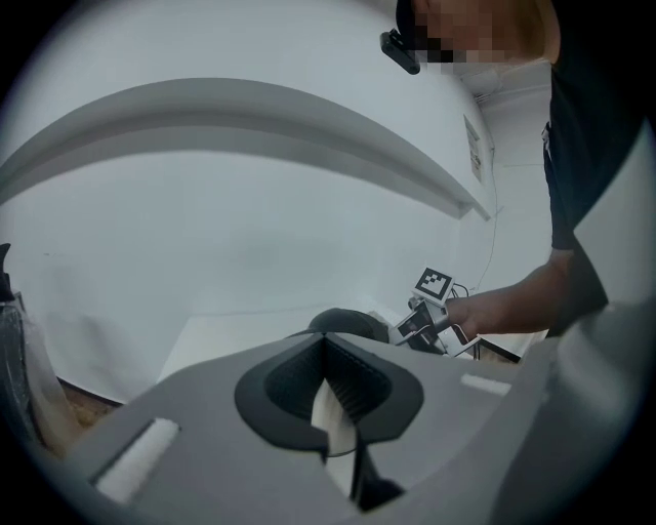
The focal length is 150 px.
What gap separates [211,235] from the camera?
0.407 metres

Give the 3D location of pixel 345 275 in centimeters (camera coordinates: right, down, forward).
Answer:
(7.6, 5.9, 64.5)

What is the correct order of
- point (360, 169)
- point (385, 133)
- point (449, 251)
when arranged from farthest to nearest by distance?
1. point (449, 251)
2. point (360, 169)
3. point (385, 133)

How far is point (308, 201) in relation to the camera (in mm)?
513

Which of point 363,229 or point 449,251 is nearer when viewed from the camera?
point 363,229

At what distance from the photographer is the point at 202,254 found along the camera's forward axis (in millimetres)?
406

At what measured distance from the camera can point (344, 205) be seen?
1.883 feet

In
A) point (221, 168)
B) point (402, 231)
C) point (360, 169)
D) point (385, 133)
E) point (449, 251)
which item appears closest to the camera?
point (221, 168)

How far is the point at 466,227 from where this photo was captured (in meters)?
1.019

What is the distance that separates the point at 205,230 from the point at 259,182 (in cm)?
22.6

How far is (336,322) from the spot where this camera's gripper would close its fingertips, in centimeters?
4.9

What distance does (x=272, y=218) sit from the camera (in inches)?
18.74

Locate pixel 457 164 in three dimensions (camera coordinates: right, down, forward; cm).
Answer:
(74.3, -55.6, 64.3)

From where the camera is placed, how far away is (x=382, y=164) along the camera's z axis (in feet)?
1.995

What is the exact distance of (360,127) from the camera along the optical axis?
0.430 meters

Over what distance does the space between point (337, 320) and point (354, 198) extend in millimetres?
536

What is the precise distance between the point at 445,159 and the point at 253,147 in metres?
0.856

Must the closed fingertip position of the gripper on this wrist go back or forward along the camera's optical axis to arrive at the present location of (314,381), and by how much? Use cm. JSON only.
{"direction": "back", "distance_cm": 1.9}

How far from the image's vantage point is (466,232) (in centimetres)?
103.4

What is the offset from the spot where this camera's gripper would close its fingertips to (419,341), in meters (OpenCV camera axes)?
(0.142, 0.079, 0.105)

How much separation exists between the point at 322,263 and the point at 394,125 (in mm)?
576

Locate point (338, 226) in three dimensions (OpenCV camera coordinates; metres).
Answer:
(0.041, -0.136, 0.582)

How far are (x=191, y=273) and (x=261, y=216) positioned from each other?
0.972ft

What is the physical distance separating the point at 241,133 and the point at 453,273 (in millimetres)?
1656

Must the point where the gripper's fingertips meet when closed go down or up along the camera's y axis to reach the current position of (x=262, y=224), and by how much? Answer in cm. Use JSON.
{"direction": "up", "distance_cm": 17.4}
